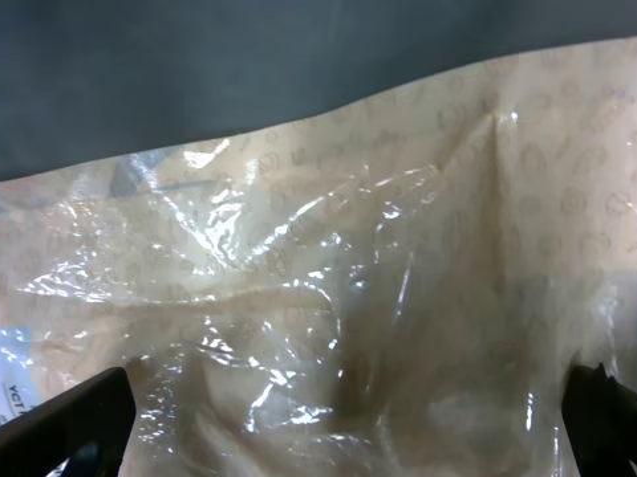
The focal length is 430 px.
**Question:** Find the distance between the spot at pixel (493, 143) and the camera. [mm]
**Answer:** 87

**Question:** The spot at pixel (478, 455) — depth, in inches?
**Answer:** 3.9

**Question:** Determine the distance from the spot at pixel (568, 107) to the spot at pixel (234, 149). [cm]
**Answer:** 7.2

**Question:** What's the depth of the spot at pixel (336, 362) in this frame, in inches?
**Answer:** 3.9

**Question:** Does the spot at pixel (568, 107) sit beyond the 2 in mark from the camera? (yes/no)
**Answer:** yes

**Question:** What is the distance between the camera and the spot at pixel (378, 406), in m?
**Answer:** 0.102

